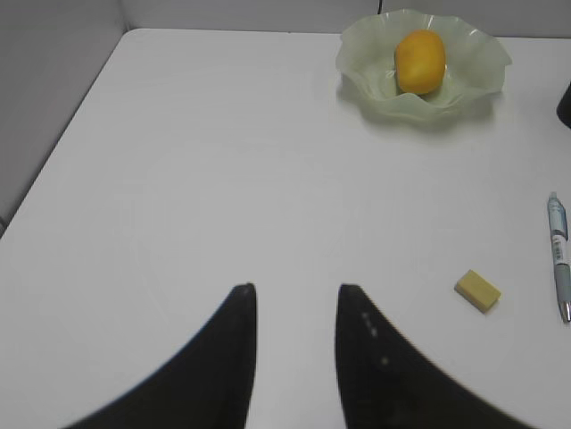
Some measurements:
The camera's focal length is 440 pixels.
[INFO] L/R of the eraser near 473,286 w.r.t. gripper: Right.
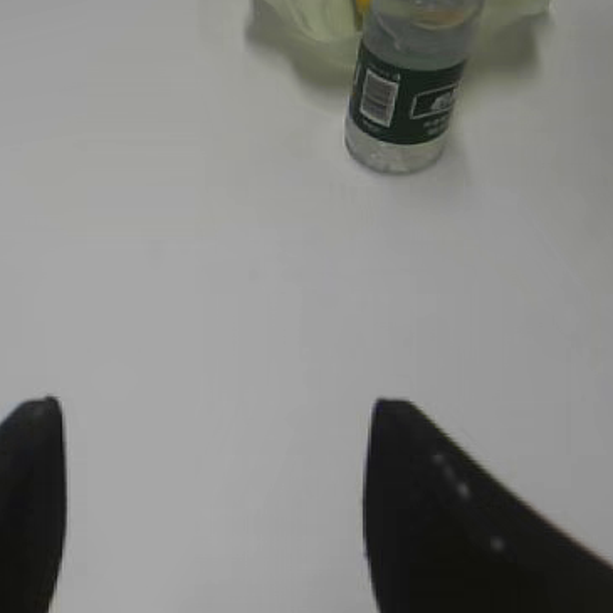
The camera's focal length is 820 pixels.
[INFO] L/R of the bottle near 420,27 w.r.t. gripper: Right.
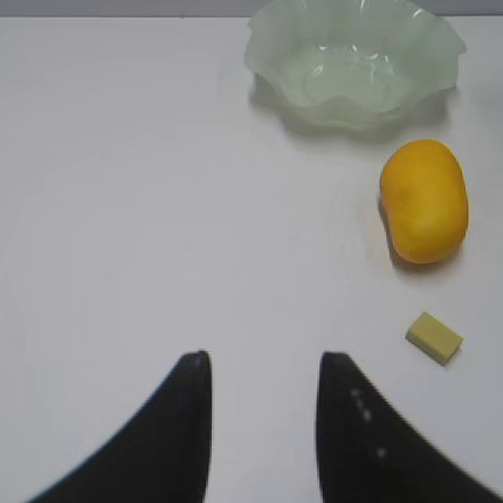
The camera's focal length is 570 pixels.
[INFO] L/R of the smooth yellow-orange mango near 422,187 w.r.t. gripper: Right.
